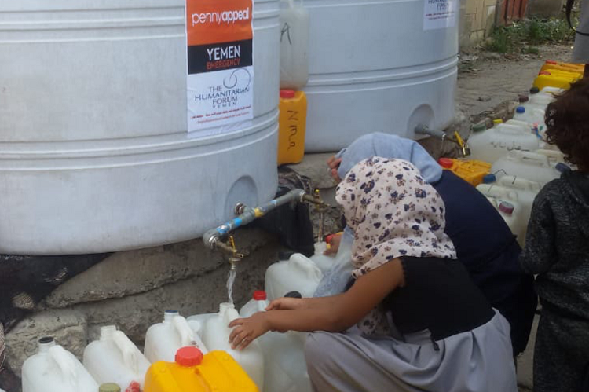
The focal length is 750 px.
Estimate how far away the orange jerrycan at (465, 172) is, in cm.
402.0
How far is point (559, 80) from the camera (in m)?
5.805
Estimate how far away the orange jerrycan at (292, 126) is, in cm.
368.6
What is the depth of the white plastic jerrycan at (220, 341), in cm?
226.1
